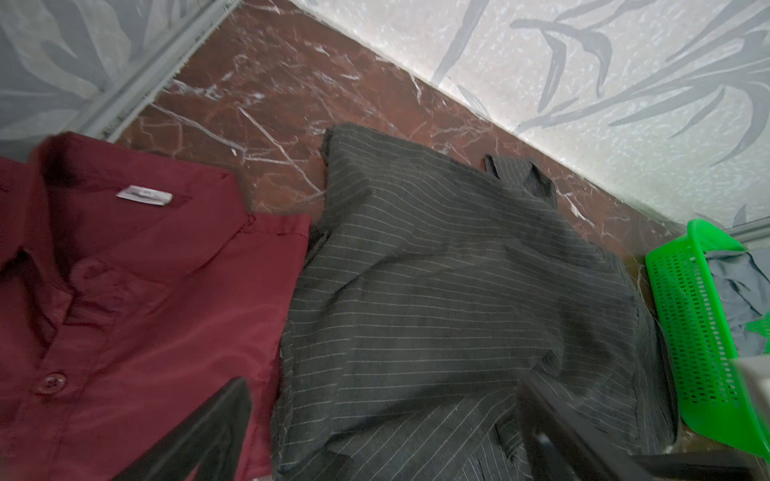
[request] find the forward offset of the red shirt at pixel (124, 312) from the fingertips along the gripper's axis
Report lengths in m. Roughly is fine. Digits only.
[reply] 0.11
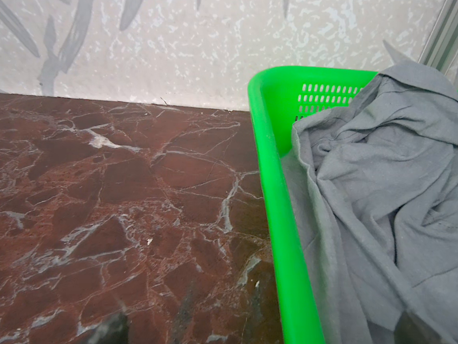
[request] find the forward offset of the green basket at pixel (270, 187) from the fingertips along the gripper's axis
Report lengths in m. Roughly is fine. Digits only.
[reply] 0.08
